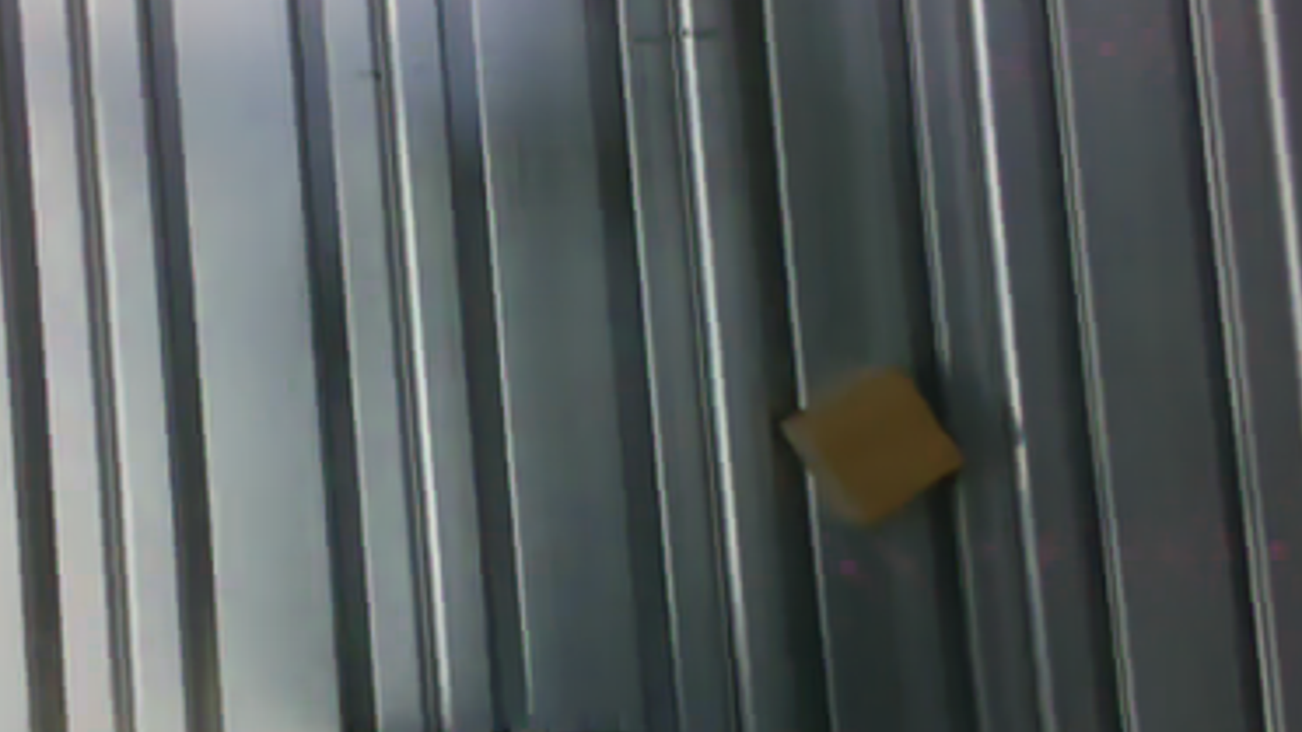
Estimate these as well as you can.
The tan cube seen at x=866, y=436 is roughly 0.032 m across.
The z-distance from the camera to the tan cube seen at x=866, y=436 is 0.389 m.
